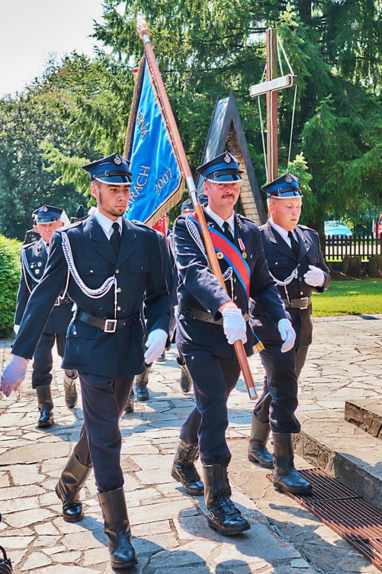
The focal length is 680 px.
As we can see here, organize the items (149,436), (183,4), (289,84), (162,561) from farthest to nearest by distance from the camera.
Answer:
(183,4) → (289,84) → (149,436) → (162,561)

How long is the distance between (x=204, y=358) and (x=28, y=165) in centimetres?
3482

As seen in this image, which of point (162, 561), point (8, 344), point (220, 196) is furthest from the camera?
point (8, 344)

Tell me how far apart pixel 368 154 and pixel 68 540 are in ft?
61.8

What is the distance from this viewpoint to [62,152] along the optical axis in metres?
36.3

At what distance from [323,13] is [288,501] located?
2256 cm

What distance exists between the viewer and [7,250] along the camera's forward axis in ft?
45.3

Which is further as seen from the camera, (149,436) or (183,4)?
(183,4)

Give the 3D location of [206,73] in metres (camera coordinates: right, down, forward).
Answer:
(0.50, -7.12, 22.73)

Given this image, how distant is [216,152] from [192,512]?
1020cm

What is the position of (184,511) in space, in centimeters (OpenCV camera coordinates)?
(-4, 140, 423)

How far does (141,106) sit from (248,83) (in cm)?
1669

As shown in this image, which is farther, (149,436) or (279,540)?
(149,436)

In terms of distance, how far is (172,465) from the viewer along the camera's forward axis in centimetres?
505

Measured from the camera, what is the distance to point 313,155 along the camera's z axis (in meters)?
21.7

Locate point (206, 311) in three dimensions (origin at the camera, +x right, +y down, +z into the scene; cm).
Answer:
(9, 15, 409)

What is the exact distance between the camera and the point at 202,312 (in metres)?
4.09

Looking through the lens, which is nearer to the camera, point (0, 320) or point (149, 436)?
point (149, 436)

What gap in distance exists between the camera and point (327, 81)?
22125 millimetres

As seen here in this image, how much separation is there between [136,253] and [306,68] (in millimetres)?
18128

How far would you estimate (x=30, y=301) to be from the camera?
12.4 feet

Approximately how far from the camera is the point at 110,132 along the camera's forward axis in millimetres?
22234

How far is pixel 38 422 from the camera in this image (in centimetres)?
639
